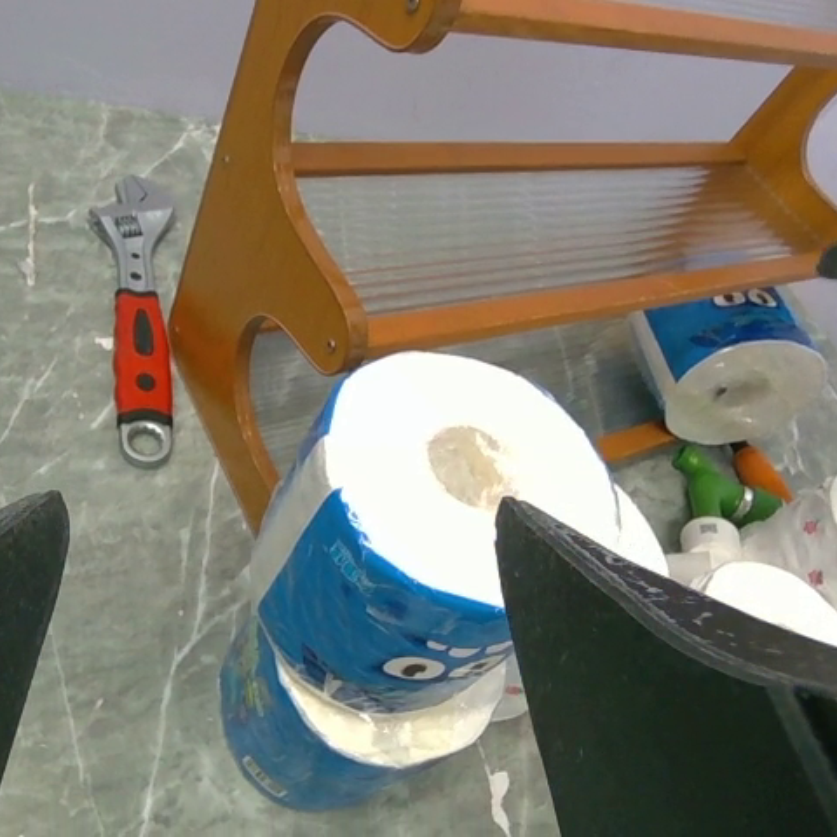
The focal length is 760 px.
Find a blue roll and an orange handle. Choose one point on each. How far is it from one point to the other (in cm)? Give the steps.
Blue roll: pixel (442, 436), depth ≈ 26.0 cm
Orange handle: pixel (143, 356), depth ≈ 48.1 cm
Offset in the image plane ≈ 15.8 cm
Depth offset = 48.1 - 26.0 = 22.1 cm
Total distance = √(offset in the image plane² + depth offset²) = √(15.8² + 22.1²) = 27.2 cm
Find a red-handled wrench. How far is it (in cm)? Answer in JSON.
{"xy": [133, 222], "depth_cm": 55.2}
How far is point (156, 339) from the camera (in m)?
0.493
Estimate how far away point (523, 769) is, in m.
0.419
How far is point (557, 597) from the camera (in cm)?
11.5
